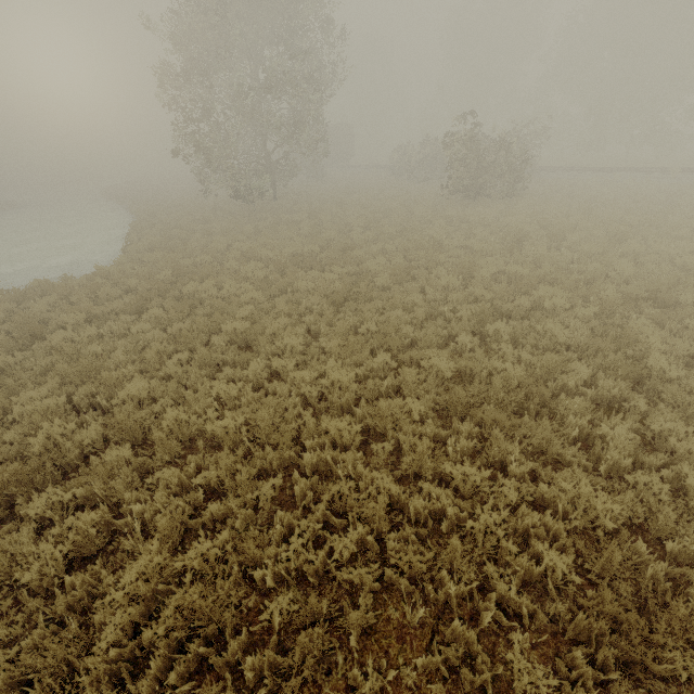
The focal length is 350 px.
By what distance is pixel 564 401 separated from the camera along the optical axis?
5828 mm

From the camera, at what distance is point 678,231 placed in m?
12.5

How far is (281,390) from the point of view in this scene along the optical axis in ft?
21.3

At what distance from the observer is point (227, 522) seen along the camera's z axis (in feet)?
15.6

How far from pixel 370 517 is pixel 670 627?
9.64 feet

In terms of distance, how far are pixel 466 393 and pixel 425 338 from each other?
1874mm

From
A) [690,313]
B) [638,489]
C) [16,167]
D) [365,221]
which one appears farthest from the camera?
[16,167]

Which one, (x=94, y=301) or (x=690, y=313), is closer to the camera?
(x=690, y=313)

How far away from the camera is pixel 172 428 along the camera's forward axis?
5812 millimetres

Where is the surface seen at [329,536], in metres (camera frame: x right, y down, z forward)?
(-0.21, 2.23, 4.09)

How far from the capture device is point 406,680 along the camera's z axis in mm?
3199

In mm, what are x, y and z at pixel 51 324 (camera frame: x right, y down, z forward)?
(-8589, -646, 10086)

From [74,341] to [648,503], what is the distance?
40.6 feet

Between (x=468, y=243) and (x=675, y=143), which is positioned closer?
(x=468, y=243)

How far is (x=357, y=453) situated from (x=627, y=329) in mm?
6518

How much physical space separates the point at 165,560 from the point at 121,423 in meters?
2.63

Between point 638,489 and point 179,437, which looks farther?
point 179,437

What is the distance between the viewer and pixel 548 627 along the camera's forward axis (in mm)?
3514

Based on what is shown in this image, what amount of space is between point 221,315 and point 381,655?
28.8ft

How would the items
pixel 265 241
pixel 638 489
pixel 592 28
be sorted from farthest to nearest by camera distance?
pixel 592 28
pixel 265 241
pixel 638 489

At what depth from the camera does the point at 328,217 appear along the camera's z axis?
63.9 feet

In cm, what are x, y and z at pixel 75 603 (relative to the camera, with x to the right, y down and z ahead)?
(-305, 288, 389)
